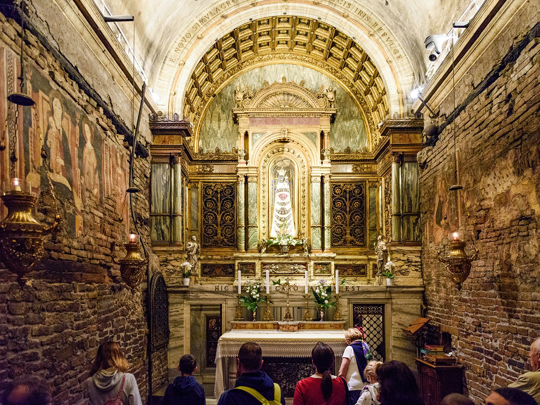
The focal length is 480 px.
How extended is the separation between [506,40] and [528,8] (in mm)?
698

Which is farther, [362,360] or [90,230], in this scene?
[90,230]

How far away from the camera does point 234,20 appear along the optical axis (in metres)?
12.7

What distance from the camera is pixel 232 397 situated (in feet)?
11.8

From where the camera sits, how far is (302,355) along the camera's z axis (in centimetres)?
878

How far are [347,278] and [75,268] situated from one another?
8.94 m

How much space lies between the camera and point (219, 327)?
11109mm

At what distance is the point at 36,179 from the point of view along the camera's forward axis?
558 centimetres

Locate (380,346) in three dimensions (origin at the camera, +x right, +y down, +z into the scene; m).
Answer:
(2.54, 3.30, 11.03)

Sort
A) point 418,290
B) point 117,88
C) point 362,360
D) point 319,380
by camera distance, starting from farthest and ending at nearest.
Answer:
point 418,290 → point 117,88 → point 362,360 → point 319,380

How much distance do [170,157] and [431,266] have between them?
261 inches

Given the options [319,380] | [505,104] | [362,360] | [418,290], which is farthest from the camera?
[418,290]

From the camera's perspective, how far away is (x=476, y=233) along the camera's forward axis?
799cm

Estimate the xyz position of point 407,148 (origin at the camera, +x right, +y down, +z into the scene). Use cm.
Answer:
(331, -130, 1158)

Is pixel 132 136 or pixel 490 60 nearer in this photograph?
pixel 490 60

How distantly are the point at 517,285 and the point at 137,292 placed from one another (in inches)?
268

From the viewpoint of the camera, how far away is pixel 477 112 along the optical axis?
26.3 feet

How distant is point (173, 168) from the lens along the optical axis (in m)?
12.1

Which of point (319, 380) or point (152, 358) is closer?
point (319, 380)

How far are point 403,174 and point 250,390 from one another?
8907 millimetres

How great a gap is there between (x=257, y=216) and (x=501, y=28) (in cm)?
854

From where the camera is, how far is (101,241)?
7792mm

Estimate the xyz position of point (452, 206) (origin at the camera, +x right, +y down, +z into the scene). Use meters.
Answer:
(3.48, 0.08, 9.19)
